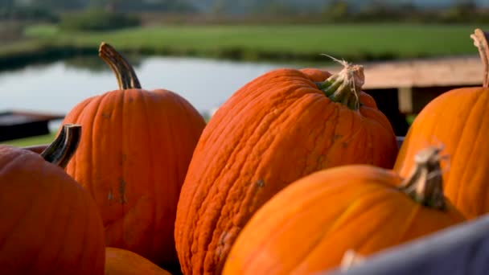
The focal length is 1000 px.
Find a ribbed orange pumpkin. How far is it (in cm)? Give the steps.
Location: (135, 159)
Edges: (111, 47), (146, 257)
Apparent size = sqrt((146 - 111)^2 + (257 - 47)^2) = 213 px
Actual size: about 41.5 cm
Depth = focal length * actual size / apparent size = 1000 * 41.5 / 213 = 194.8 cm
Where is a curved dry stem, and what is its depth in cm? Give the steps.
Location: (426, 179)
Edges: (426, 205), (428, 147)
Apparent size = sqrt((428 - 426)^2 + (205 - 147)^2) = 58 px
Actual size: about 7.8 cm
Depth = focal length * actual size / apparent size = 1000 * 7.8 / 58 = 134.5 cm
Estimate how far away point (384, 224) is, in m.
1.335
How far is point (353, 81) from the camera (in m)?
1.676
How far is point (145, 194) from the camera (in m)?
1.921
